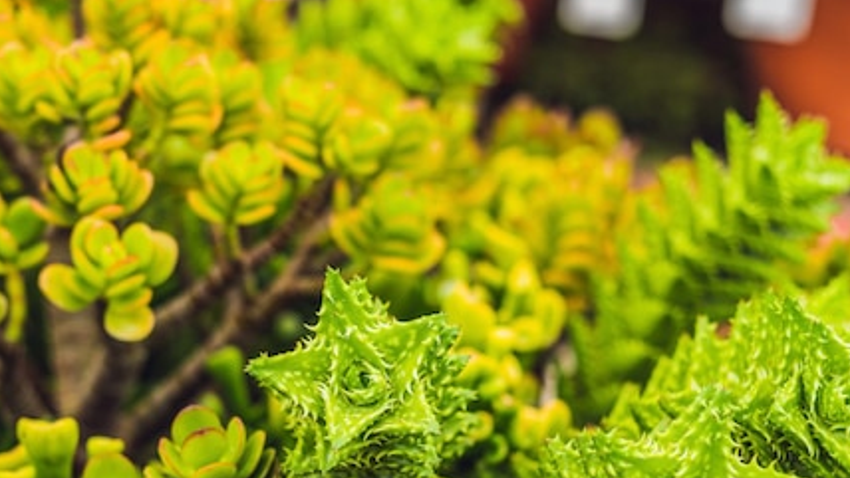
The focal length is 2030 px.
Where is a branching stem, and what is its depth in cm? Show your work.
Position in the image: (219, 340)
Opposite edges: (124, 439), (320, 235)
Apparent size = √((320 - 124)² + (439 - 235)²) = 283 px
Physical size ≈ 11.0 cm
Depth = focal length · physical size / apparent size = 2030 · 11.0 / 283 = 78.9 cm
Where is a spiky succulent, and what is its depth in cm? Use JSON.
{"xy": [370, 403], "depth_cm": 57.7}
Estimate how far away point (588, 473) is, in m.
0.593
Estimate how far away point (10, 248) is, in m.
0.704
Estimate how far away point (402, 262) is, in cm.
74.7
